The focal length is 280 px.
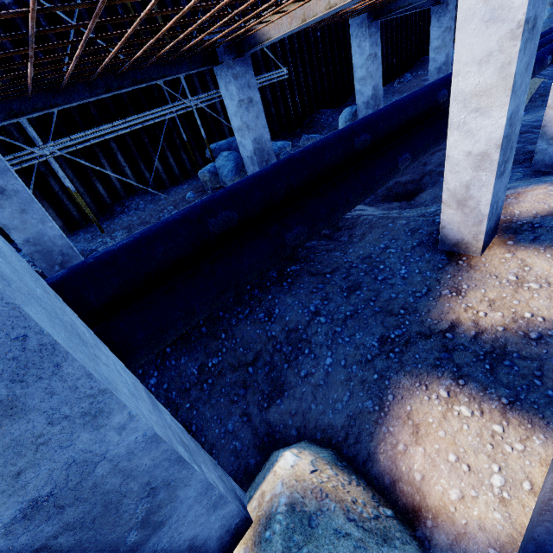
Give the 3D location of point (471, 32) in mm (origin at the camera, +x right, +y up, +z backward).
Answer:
(2062, 2583, -2926)

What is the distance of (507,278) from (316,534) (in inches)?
150

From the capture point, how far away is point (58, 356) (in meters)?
0.96

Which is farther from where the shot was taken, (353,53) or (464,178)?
(353,53)

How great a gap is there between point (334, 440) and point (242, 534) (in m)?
1.49

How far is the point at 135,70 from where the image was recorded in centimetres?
505

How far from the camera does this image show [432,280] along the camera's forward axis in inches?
163

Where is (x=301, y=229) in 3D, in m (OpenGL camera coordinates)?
(0.39, 0.75, -4.40)

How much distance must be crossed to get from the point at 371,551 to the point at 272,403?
6.80 ft

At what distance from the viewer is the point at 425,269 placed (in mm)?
4336

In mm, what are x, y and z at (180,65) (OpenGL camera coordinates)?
(-1910, 4187, -5480)

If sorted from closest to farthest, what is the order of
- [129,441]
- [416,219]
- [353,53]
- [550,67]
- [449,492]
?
[129,441] → [449,492] → [416,219] → [353,53] → [550,67]

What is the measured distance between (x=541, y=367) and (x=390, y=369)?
1480 millimetres

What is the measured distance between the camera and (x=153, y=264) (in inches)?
134

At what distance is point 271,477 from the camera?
2.40 m

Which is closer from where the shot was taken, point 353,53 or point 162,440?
point 162,440

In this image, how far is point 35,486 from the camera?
104cm

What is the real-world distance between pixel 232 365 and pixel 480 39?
4973 mm

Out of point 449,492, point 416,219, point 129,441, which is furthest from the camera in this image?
point 416,219

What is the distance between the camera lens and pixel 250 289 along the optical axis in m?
4.73

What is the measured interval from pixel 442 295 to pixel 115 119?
9.92 m

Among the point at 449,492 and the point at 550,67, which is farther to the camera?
the point at 550,67

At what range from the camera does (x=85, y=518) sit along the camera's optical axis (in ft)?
3.98
